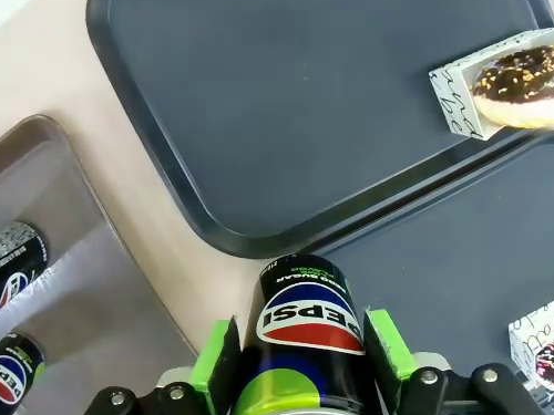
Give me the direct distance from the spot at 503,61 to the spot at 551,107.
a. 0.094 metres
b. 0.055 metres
b
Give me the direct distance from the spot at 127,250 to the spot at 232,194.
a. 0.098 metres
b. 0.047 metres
a
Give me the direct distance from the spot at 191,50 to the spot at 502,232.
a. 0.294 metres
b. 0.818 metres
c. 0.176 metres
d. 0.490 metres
a
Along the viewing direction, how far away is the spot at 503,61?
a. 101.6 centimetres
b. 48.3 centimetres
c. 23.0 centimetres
c
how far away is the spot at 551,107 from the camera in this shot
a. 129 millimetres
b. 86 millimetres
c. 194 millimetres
c
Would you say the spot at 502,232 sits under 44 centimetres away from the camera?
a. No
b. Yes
b
